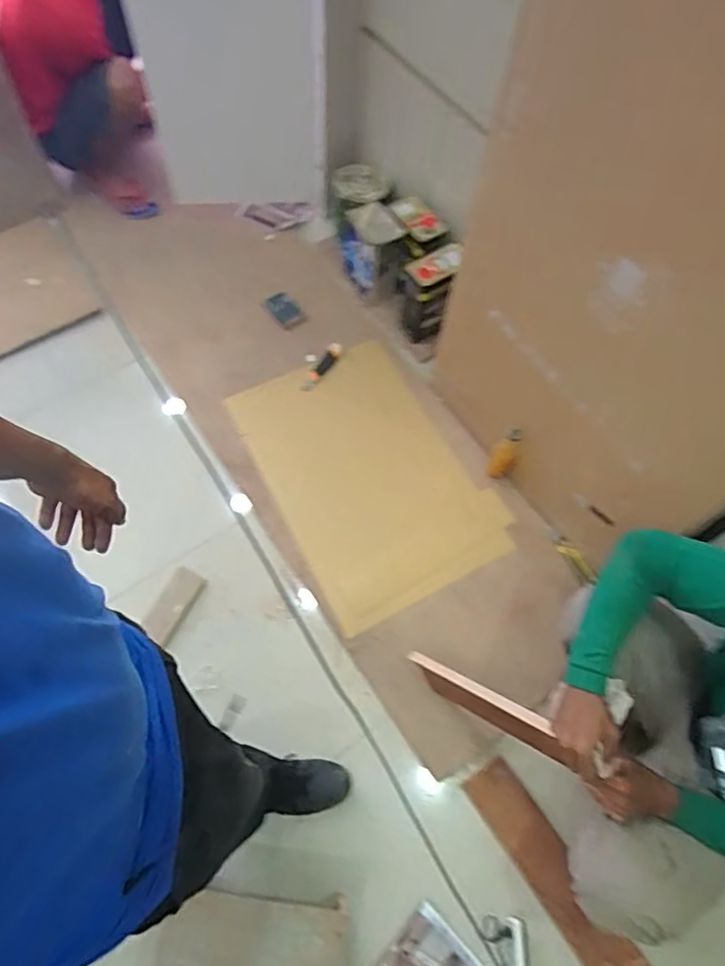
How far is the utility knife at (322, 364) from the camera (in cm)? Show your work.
Edge pixels: (341, 346), (302, 387)
Real span across the view ~ 16.0 cm
Apparent span = sqrt((341 - 302)**2 + (387 - 346)**2) = 57 px
Focal length ~ 620 px
Distance = focal length * real span / apparent span = 620 * 16.0 / 57 = 174.0 cm
